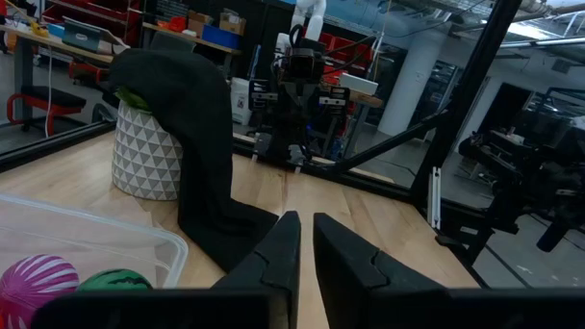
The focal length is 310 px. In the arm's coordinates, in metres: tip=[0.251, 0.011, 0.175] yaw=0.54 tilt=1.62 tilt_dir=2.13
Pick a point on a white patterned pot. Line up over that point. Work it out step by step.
White patterned pot: pixel (147, 155)
Where the gripper would land: below the picture
Error right in the picture ≈ -0.172 m
Error up in the picture ≈ 0.324 m
Picture right, in the arm's axes = (cos(yaw), sin(yaw)) = (cos(0.54), sin(0.54)) = (0.858, 0.514)
Picture up, in the arm's axes = (-sin(yaw), cos(yaw)) = (-0.514, 0.858)
Move = error right · picture right + error up · picture up = -0.172 · (0.858, 0.514) + 0.324 · (-0.514, 0.858) = (-0.314, 0.190) m
New position = tip + move = (0.251, 0.011) + (-0.314, 0.190) = (-0.063, 0.201) m
Length of the move = √((-0.314)² + 0.190²) = 0.367 m
Lined up already (within 0.02 m)? 0.367 ≥ 0.02, so no
